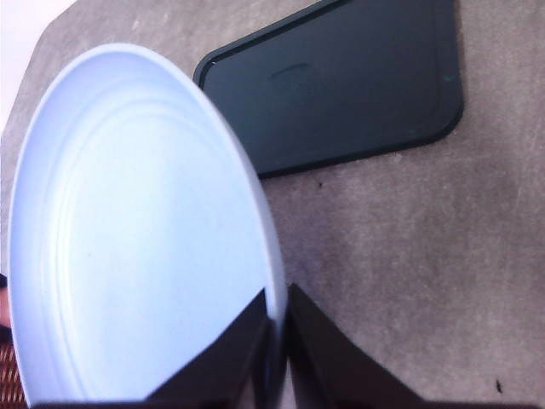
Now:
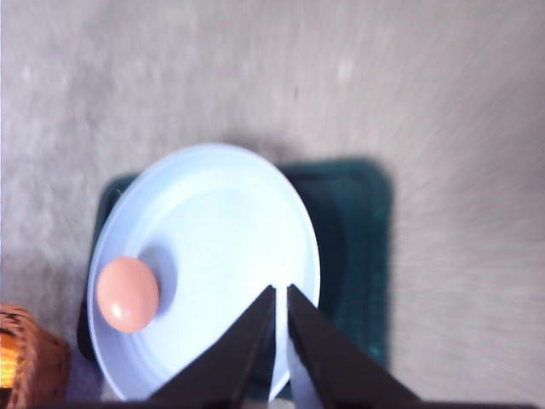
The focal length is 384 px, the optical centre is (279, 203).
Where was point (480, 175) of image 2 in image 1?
out of view
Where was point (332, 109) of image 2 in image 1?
out of view
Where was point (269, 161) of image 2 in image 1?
out of view
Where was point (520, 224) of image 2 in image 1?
out of view
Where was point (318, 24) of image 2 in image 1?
out of view
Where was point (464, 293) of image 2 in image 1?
[531, 13]
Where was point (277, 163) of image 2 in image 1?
out of view
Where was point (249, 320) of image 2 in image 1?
on the gripper
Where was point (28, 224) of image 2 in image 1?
hidden
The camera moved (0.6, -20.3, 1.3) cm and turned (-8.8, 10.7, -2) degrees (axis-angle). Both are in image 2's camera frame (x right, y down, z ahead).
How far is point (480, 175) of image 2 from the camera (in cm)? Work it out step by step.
Same point in image 1: out of view, so can't triangulate
Depth by eye ≈ 24.0 cm
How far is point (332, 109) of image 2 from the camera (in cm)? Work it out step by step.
Same point in image 1: out of view, so can't triangulate
Depth by eye ≈ 29.1 cm
